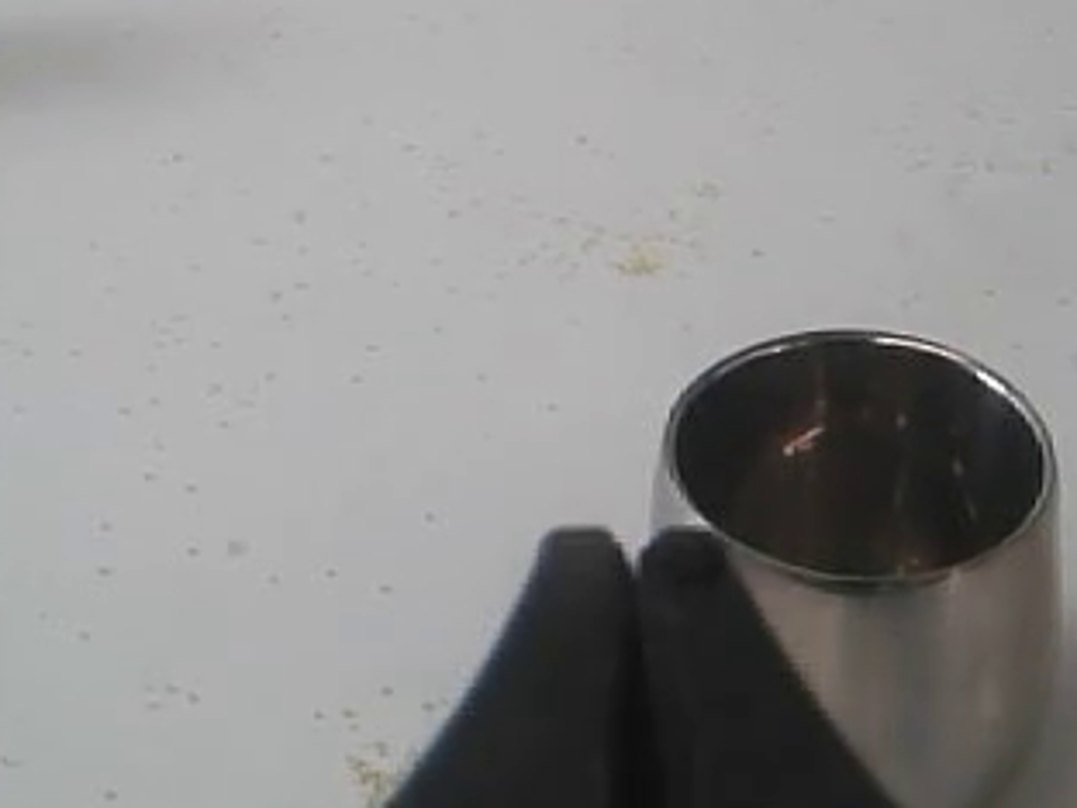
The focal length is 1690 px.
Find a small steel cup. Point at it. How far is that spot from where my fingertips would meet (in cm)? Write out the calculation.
Where the fingertips would meet: pixel (634, 654), depth ~ 12.0 cm
Small steel cup: pixel (871, 474), depth ~ 32.8 cm
Ahead = object depth - fingertip depth = 32.8 - 12.0 = 20.8 cm
Right of the fingertips ~ 4.9 cm
Down from the fingertips ~ 2.1 cm
Total distance = sqrt(ahead**2 + right**2 + down**2) = sqrt(20.8**2 + 4.9**2 + 2.1**2) = 21.5 cm
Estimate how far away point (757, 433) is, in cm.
32.0
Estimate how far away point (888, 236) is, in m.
0.48
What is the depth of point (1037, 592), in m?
0.29
